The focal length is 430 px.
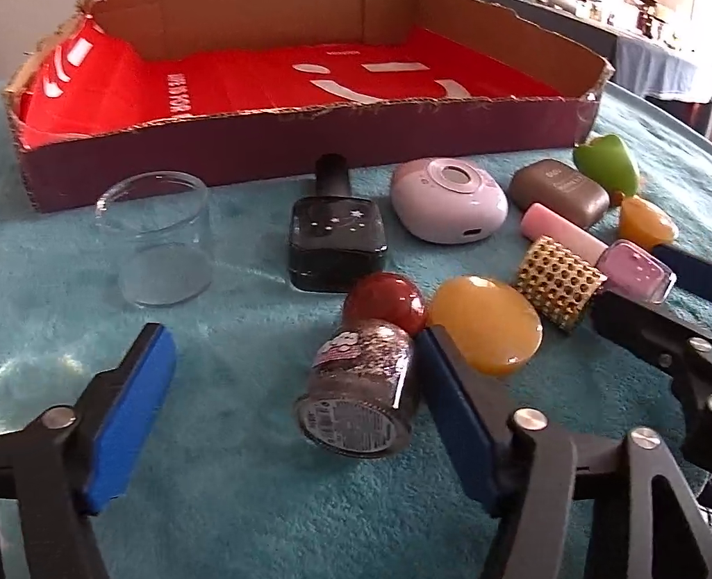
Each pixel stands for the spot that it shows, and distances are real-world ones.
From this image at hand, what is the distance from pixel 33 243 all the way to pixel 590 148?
0.300 meters

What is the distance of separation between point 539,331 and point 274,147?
0.442ft

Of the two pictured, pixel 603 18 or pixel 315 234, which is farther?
pixel 603 18

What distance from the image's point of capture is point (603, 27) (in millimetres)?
991

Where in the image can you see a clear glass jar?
[157,236]

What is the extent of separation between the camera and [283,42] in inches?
14.90

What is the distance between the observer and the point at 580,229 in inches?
6.88

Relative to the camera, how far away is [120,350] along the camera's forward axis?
121 mm

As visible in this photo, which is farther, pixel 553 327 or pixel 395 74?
pixel 395 74

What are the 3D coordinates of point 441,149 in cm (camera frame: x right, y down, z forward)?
(4.9, -7.6, 22.8)

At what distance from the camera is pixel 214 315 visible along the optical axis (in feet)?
0.454

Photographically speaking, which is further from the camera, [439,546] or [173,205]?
[173,205]

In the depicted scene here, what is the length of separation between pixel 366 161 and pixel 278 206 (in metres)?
0.058

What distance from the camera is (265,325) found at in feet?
0.455

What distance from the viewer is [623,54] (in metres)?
0.955

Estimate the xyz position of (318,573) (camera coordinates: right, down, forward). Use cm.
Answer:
(-0.6, 6.8, 8.5)

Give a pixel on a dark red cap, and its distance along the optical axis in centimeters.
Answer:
[385,302], 12.3 centimeters

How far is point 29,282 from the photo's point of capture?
0.435 ft

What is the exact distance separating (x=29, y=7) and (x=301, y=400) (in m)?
1.402
